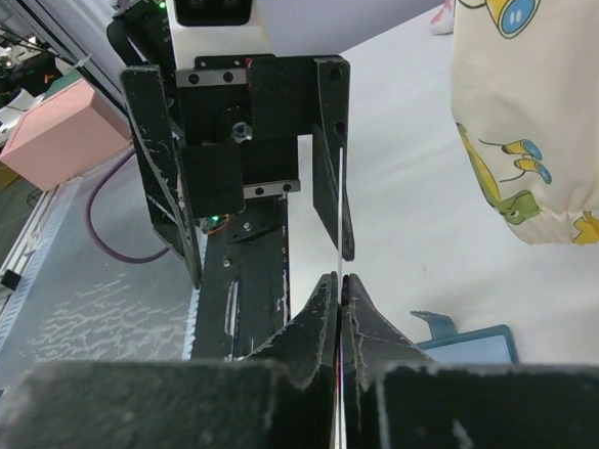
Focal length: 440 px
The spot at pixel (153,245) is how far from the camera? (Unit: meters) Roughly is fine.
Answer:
around 0.65 m
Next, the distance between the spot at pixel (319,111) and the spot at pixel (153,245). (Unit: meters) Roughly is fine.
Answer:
around 0.45 m
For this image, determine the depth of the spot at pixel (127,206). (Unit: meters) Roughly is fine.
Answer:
around 0.78 m
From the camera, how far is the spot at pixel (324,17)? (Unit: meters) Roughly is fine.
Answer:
around 0.76 m
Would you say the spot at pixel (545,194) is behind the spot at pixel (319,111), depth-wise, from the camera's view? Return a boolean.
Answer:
false
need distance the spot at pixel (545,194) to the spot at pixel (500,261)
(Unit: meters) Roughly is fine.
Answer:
around 0.17 m
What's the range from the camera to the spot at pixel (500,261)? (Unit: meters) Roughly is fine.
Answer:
around 0.37 m
